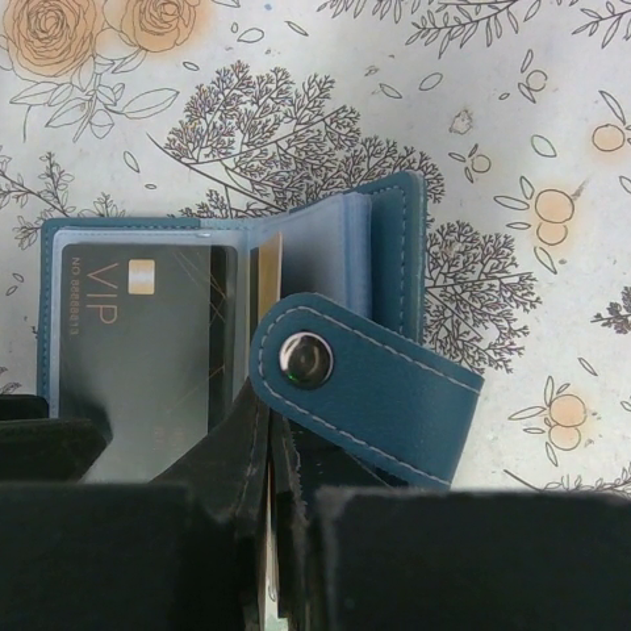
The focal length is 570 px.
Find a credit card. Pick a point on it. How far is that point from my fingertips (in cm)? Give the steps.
Where the fingertips would meet: at (273, 392), depth ≈ 14.9 cm
Credit card: at (149, 295), depth ≈ 18.0 cm
Forward = object depth - fingertip depth = 18.0 - 14.9 = 3.1 cm
Right of the fingertips ≈ -3.9 cm
Down from the fingertips ≈ -2.7 cm
Distance = sqrt(forward^2 + right^2 + down^2) = sqrt(3.1^2 + (-3.9)^2 + (-2.7)^2) = 5.7 cm
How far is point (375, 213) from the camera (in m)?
0.117
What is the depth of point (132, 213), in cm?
19.3
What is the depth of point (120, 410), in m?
0.181
